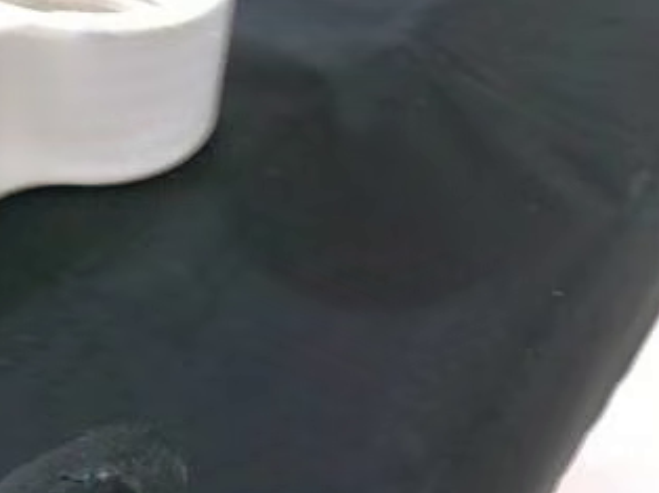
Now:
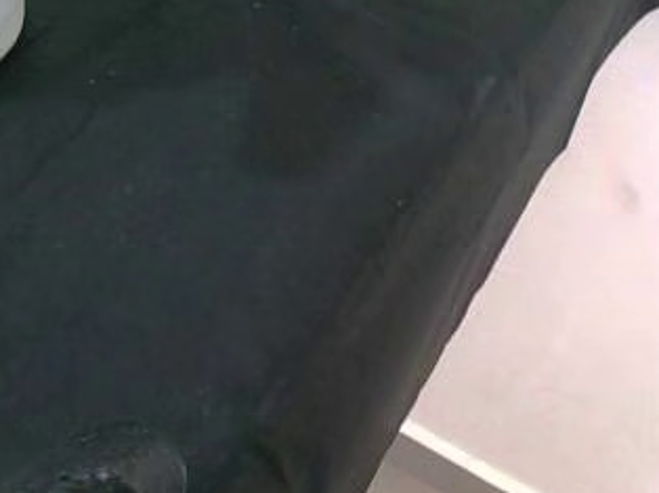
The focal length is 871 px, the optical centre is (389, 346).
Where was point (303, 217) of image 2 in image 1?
[462, 303]
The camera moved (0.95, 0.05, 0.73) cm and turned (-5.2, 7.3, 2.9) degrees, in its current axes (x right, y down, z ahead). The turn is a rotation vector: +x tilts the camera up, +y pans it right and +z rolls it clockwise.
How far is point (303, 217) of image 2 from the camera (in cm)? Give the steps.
Match in image 1: (462, 303)
Lens distortion: small
With the camera's turn undone = (462, 303) rotated by (5.2, -7.3, -2.9) degrees = (347, 222)
Parallax in x = 347 - 303 = 44 px
Pixels from centre = 347 - 389 = -42 px
Depth = (focal length × move right - pixels from centre × move ahead) / parallax = (871 × 0.95 - (-42) × 0.73) / 44 = (827.45 - (-30.66)) / 44 = 858.11 / 44 = 19.5 cm
